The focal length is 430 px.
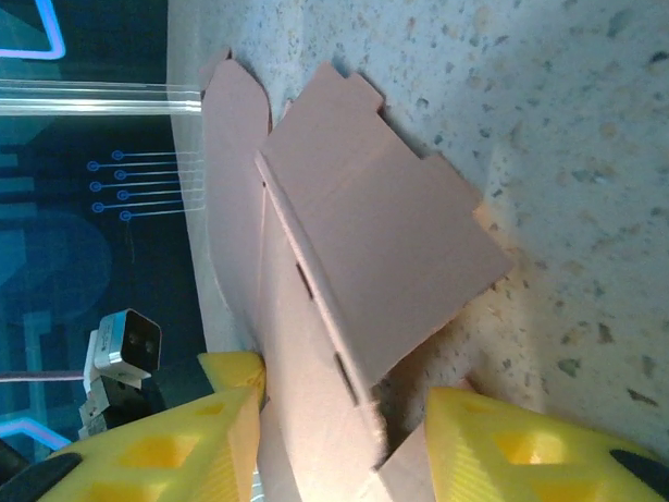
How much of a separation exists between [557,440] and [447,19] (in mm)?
84

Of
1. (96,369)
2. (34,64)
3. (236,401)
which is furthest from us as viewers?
(34,64)

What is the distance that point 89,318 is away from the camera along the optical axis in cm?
64.7

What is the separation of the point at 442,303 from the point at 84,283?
69.9cm

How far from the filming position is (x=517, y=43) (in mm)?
76

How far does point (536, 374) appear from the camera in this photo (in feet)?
0.265

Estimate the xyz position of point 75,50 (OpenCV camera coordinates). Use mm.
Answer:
(-390, -301, 635)

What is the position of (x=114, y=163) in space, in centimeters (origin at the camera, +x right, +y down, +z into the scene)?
(-37.4, -14.8, 72.1)

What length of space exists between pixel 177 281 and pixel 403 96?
2.199ft

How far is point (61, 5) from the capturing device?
56.1 centimetres

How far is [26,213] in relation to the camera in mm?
653

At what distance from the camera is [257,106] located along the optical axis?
220 mm

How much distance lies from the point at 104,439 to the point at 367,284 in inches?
2.54

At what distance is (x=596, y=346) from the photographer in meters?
0.069

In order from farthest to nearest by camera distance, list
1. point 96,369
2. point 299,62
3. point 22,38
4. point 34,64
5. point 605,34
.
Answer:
point 34,64 → point 22,38 → point 96,369 → point 299,62 → point 605,34

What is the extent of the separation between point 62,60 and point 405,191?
2.461ft

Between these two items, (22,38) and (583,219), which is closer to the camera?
(583,219)

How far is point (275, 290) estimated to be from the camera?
0.225 m

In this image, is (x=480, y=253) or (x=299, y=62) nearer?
(x=480, y=253)

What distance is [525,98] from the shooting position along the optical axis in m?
0.075

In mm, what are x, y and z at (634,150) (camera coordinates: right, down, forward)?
(43, -14, 60)

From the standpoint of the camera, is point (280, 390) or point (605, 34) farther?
point (280, 390)
